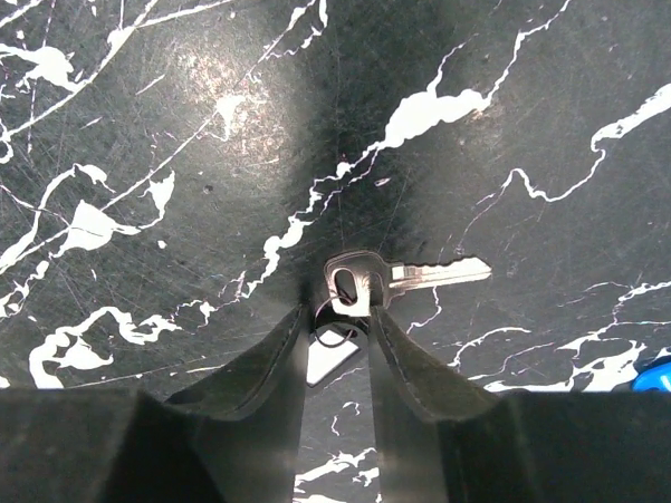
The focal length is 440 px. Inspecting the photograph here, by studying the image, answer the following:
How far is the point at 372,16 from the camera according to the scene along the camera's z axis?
10.5 cm

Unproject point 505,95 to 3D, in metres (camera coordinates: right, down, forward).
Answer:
(0.044, -0.040, 0.113)

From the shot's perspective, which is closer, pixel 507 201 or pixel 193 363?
pixel 507 201

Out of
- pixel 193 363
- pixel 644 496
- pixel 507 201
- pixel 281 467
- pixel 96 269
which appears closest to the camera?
pixel 644 496

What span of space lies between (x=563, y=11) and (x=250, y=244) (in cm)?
10.5

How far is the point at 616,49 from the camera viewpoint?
0.346ft

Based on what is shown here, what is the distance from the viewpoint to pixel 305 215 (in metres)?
0.134

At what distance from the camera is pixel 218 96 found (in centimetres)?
11.7

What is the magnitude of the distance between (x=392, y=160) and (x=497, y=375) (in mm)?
96

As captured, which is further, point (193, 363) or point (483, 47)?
point (193, 363)

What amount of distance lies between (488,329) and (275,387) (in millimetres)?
99

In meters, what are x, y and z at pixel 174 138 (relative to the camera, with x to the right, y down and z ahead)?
(-0.045, -0.032, 0.124)

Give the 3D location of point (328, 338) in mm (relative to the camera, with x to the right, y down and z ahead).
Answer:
(-2, 31, 157)

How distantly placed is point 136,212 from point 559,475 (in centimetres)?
13.5

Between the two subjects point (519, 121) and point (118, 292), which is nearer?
point (519, 121)

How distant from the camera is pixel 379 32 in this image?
0.350 ft

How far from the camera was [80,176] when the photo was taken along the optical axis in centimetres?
13.1

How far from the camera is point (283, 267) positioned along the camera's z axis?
14.4cm

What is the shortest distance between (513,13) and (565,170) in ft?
0.147

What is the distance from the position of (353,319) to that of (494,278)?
0.161 ft

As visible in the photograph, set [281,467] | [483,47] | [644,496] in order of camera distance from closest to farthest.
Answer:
[644,496] < [281,467] < [483,47]

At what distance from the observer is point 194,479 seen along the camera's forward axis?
4.5cm

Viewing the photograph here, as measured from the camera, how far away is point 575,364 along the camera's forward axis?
16.0 centimetres
